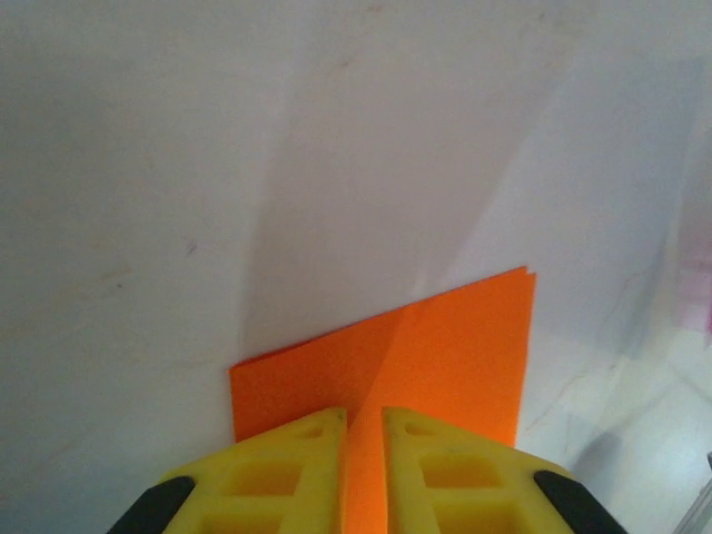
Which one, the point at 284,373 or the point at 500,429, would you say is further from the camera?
the point at 500,429

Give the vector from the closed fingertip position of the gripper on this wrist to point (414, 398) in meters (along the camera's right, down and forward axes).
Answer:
(0.013, -0.001, 0.017)

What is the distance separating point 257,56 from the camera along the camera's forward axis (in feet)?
0.22

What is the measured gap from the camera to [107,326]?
0.06 m

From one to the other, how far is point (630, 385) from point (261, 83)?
0.786 ft

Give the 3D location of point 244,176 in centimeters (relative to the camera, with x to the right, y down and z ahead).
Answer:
(-1.8, -1.4, 7.0)

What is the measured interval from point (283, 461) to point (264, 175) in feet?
0.15

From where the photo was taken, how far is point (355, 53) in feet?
0.26

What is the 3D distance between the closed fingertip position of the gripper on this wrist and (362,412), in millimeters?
6

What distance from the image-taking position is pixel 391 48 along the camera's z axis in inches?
3.26

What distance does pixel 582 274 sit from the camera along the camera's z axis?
158mm

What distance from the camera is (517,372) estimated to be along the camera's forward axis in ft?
0.47

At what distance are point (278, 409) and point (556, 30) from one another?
11.8 cm

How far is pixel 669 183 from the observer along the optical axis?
0.20 metres

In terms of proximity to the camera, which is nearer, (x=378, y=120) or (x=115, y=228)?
(x=115, y=228)

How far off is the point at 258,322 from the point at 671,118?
19.5cm

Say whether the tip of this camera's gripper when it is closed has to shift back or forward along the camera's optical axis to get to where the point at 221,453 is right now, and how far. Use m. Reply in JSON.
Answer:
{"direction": "back", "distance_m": 0.022}

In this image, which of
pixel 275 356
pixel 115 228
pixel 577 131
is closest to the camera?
pixel 115 228

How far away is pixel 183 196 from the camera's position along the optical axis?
0.212 feet

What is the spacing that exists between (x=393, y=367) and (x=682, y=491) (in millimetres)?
442

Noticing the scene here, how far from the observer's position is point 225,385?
76 mm

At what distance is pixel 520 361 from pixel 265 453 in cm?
9.8

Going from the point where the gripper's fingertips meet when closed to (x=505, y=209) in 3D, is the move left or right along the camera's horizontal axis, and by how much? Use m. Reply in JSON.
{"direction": "right", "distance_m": 0.039}

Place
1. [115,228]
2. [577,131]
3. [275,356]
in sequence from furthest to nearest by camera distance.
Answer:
1. [577,131]
2. [275,356]
3. [115,228]

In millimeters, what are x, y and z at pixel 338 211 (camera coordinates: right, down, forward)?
(-3, -10, 83)

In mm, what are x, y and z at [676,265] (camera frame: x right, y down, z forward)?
(171, -1, 231)

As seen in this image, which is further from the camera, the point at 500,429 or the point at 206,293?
the point at 500,429
